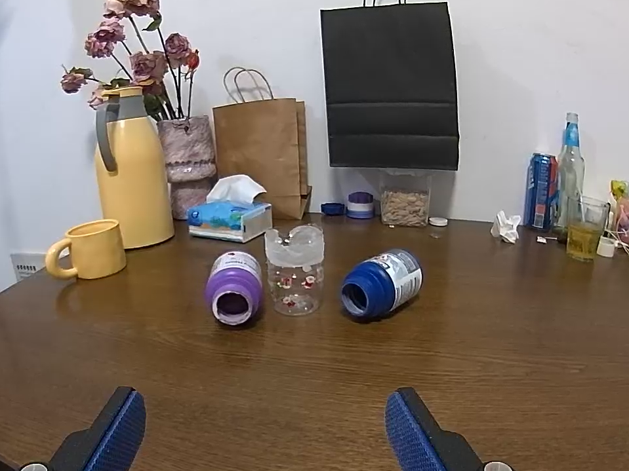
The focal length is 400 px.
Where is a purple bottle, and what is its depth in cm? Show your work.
Pixel: (233, 286)
Opposite edges: (205, 288), (262, 288)
Size in the image = 262 - 205 = 57 px
Physical size ~ 6.1 cm
Distance = focal length * physical size / size in the image = 400 * 6.1 / 57 = 42.8 cm
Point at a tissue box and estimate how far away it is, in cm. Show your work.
Pixel: (225, 221)
Opposite edges: (187, 220), (271, 223)
Size in the image = sqrt((271 - 187)**2 + (223 - 220)**2) = 84 px
Physical size ~ 16.3 cm
Distance = focal length * physical size / size in the image = 400 * 16.3 / 84 = 77.6 cm
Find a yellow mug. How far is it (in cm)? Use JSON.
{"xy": [98, 254], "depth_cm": 60.2}
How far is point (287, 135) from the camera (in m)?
0.82
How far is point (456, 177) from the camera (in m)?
0.79
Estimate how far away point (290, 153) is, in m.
0.83
